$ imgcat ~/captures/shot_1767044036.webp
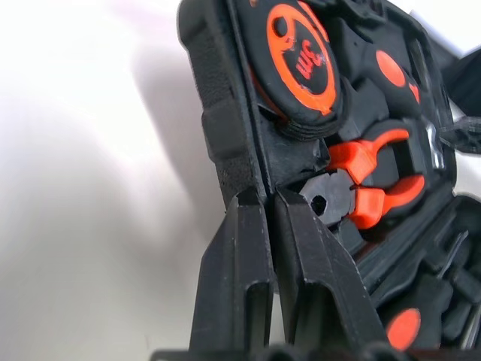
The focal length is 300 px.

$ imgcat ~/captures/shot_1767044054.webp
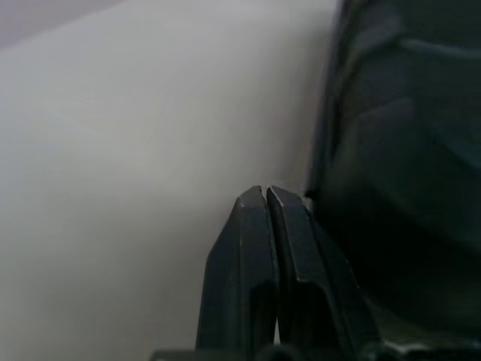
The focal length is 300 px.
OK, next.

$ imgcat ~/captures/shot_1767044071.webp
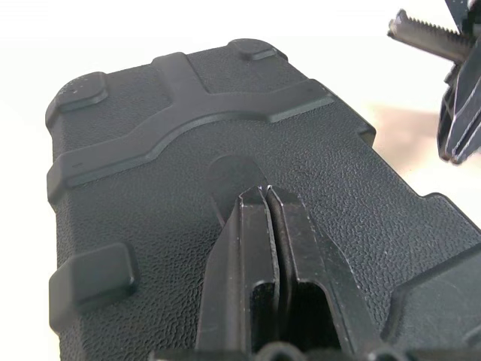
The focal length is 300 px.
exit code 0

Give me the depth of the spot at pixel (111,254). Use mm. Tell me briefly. It's about 95 millimetres away.
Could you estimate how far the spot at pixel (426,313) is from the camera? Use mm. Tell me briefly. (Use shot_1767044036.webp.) Estimated at 136 millimetres.
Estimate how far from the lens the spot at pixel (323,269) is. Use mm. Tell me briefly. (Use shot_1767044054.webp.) Estimated at 61 millimetres.
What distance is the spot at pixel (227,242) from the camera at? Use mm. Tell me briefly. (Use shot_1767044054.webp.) It's 68 millimetres away.
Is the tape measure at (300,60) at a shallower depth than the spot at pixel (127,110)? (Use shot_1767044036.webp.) Yes.
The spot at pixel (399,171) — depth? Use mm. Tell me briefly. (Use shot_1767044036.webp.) It's about 176 millimetres away.
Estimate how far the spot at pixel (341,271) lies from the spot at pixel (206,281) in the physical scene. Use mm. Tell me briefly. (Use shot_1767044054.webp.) Somewhere around 28 millimetres.
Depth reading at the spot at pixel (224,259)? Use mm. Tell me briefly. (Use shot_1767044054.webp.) Around 64 millimetres.
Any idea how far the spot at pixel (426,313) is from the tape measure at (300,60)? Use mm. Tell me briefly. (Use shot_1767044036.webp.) approx 126 millimetres
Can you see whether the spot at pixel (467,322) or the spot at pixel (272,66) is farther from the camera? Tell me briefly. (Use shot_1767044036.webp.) The spot at pixel (467,322) is further away.
